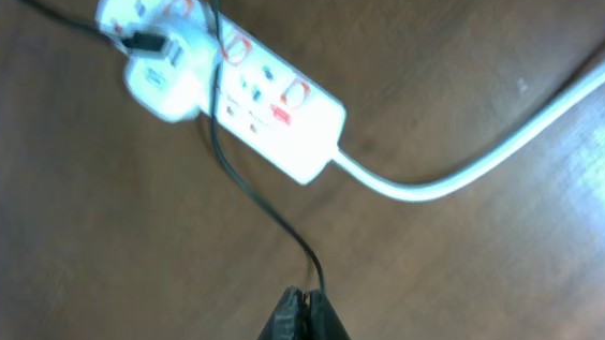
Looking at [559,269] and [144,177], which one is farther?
[144,177]

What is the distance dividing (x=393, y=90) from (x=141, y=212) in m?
0.257

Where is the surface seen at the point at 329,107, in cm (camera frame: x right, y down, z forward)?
(2.0, -4.6, 25.9)

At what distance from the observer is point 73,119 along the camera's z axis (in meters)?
0.328

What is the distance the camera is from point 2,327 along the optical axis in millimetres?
405

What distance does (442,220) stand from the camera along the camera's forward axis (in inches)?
11.23

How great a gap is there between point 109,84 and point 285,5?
17.3 centimetres

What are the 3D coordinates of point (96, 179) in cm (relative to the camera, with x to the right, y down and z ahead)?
(-20.0, 0.9, 33.8)

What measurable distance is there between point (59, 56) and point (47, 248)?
198 millimetres

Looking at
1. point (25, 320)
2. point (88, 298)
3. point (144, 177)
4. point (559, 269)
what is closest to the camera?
point (559, 269)

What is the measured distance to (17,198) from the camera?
0.360 m

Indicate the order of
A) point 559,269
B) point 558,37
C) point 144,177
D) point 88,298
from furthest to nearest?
point 88,298, point 144,177, point 559,269, point 558,37

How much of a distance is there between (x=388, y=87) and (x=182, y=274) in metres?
0.259

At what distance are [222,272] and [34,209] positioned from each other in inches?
8.22

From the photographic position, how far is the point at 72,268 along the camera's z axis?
1.203ft

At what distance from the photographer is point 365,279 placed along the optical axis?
12.14 inches

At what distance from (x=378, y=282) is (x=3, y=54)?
0.403m

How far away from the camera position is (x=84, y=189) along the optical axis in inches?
13.49

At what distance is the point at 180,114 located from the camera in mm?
256

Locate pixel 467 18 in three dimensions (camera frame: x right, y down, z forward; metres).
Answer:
(0.119, -0.109, 0.250)

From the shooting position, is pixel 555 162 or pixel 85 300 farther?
pixel 85 300

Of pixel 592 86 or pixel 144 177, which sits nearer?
pixel 592 86

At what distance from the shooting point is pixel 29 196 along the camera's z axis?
0.357 metres
